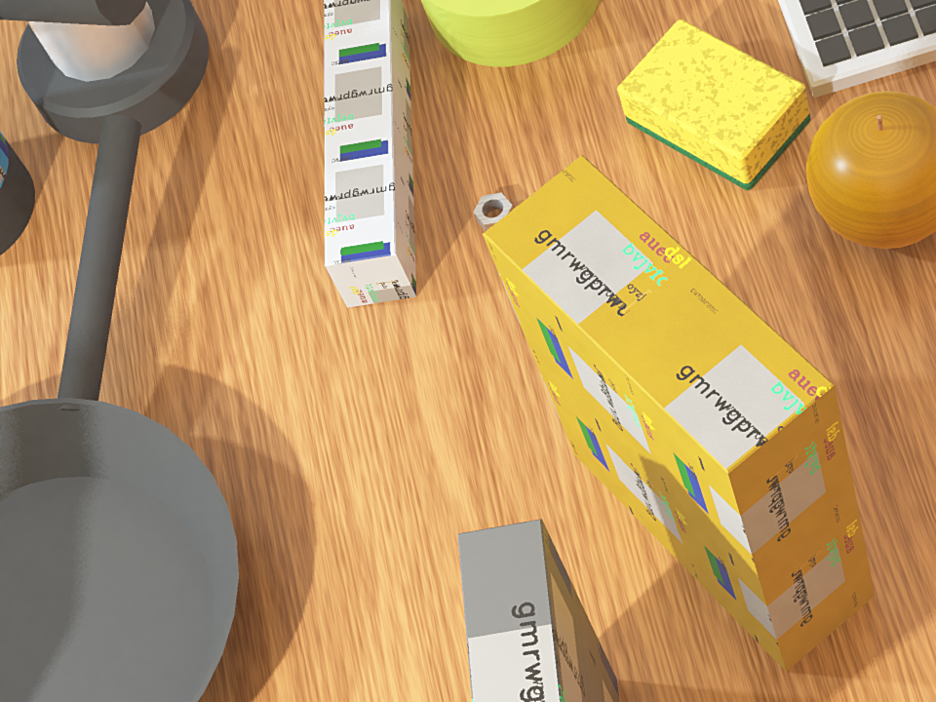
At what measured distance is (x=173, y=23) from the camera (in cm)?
134.9

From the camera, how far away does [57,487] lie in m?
1.243

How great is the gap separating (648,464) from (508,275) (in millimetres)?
110

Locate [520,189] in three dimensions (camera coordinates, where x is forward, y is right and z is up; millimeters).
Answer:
(1275, 29, 91)

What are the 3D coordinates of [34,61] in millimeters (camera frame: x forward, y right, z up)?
(1359, -260, 173)

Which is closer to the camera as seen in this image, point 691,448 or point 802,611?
point 691,448

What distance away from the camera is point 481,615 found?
3.097 feet

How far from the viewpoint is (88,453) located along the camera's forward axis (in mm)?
1233

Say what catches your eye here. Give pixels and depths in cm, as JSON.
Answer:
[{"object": "box", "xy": [369, 151], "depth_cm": 125.5}, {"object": "nut", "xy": [489, 206], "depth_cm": 126.8}]

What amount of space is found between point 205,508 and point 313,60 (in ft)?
1.017

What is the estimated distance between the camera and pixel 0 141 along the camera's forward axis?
1312mm

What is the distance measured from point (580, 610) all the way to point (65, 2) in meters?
0.471

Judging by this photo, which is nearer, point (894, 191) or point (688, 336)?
point (688, 336)

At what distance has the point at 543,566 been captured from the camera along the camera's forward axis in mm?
948

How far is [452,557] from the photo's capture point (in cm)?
117.1

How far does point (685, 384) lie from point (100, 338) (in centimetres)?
41.4

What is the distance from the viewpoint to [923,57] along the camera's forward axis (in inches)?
49.06

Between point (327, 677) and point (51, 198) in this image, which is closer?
point (327, 677)
